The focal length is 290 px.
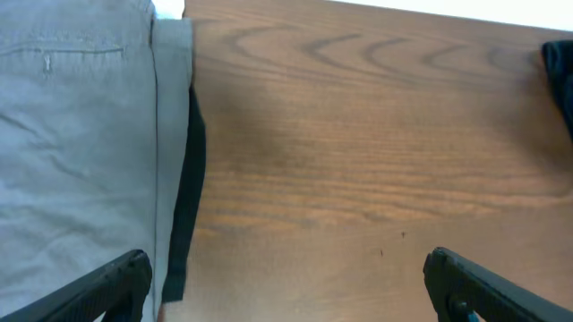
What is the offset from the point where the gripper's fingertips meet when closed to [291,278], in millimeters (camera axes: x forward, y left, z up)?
(208, -4, -89)

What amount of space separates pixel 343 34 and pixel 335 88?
4.06 inches

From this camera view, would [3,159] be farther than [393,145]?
No

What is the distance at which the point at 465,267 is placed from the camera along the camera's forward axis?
0.252 ft

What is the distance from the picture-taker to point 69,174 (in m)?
0.260

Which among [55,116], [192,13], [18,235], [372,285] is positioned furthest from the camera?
[192,13]

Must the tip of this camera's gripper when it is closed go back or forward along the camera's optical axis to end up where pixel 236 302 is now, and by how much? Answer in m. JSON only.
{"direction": "forward", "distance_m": 0.189}

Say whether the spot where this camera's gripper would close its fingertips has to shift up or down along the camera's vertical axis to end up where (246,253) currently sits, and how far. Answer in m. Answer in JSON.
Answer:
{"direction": "down", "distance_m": 0.062}

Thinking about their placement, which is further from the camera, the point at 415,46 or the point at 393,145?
the point at 415,46

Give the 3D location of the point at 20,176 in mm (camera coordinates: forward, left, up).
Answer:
(253, 236, -13)

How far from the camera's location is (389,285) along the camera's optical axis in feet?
1.064

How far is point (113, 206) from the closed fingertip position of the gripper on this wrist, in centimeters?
22.2

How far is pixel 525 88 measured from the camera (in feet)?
1.631

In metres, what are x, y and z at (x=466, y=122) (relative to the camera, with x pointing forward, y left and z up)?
(0.438, -0.269, 0.060)

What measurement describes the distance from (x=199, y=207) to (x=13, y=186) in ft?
0.517

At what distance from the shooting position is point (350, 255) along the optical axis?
0.326m

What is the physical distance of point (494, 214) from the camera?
392 millimetres

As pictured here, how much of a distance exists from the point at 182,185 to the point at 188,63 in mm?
139

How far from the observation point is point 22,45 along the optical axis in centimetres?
27.7

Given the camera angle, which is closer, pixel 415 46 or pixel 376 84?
pixel 376 84

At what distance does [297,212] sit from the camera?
12.98 inches

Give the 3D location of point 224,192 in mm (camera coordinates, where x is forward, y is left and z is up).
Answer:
(318, 71, -34)

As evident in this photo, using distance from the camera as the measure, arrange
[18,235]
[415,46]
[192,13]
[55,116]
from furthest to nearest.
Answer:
1. [415,46]
2. [192,13]
3. [55,116]
4. [18,235]

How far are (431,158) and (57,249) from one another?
427 mm

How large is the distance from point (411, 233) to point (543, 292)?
7.64 inches

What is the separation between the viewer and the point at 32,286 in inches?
8.98

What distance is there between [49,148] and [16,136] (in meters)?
0.029
